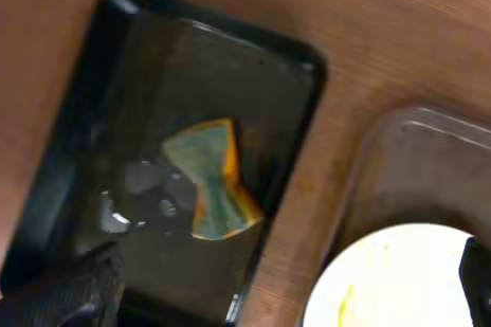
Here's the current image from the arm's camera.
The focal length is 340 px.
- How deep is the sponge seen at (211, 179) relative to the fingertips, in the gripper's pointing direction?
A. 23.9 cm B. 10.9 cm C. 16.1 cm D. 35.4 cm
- C. 16.1 cm
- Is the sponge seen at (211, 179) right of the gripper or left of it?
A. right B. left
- B. left
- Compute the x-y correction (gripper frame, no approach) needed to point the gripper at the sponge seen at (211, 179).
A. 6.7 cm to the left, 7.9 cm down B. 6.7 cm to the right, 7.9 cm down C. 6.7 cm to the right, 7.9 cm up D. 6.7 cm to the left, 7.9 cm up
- A. 6.7 cm to the left, 7.9 cm down
